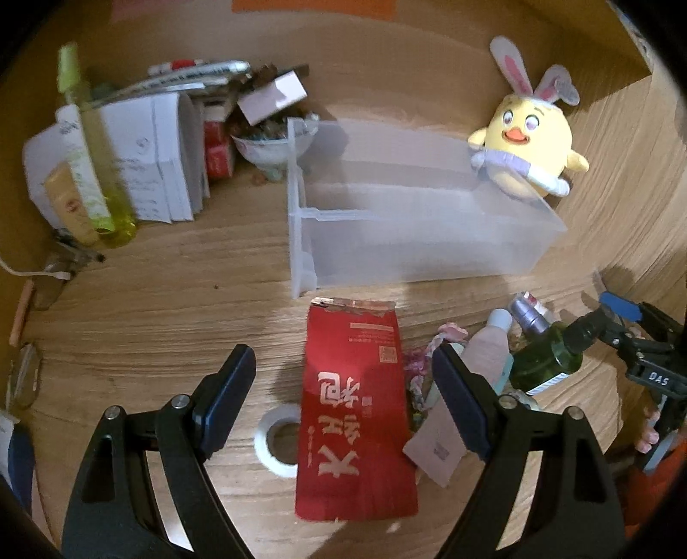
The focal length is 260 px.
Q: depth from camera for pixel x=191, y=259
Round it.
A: 0.20 m
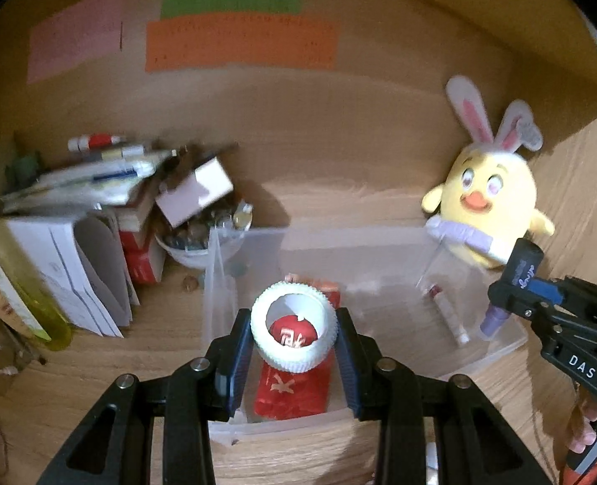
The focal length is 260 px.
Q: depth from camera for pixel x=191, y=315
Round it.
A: 0.23 m
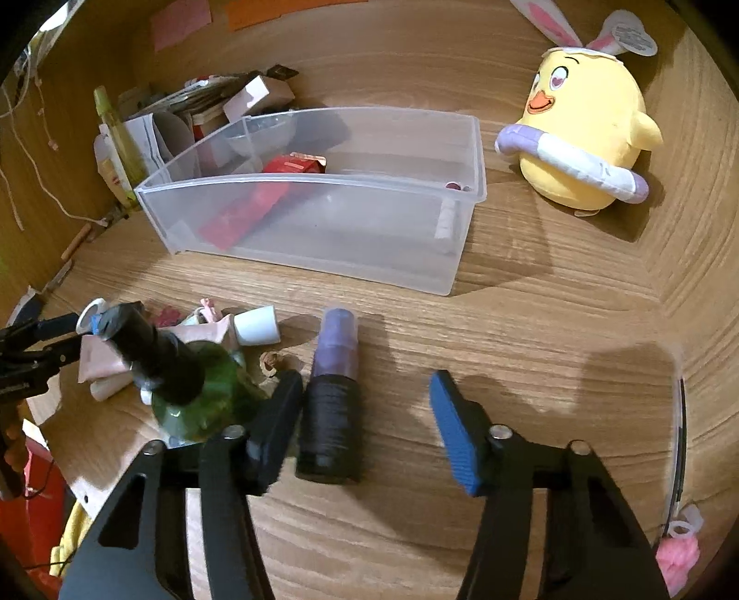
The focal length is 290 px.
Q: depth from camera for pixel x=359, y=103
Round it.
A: 0.32 m
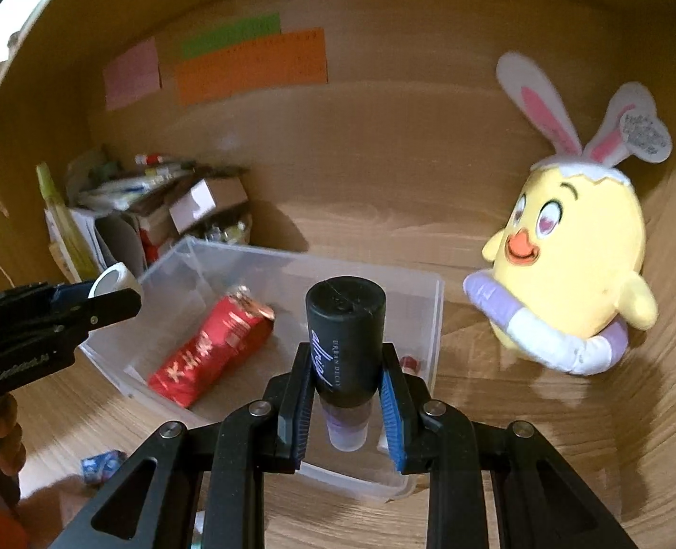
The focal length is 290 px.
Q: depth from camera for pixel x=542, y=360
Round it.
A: 0.16 m
